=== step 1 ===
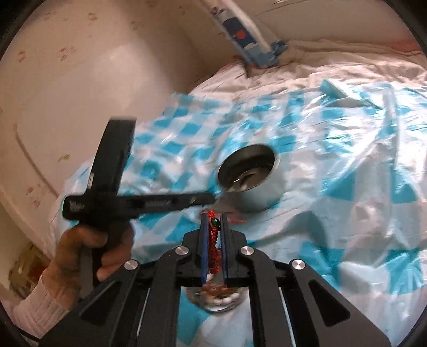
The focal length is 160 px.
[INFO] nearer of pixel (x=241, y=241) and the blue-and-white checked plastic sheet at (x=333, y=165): pixel (x=241, y=241)
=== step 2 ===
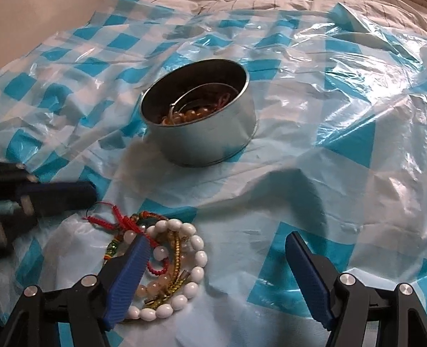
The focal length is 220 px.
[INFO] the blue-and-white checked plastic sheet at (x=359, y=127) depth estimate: 13.3 cm
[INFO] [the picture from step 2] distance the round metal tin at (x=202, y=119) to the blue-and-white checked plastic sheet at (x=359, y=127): 11.5 cm
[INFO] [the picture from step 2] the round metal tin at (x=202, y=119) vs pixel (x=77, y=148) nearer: the round metal tin at (x=202, y=119)
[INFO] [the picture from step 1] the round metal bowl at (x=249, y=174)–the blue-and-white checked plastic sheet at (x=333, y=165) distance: 13.8 cm
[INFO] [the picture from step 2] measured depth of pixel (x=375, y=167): 12.4 cm
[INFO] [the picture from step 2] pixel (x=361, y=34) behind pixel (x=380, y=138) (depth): 13.2 cm
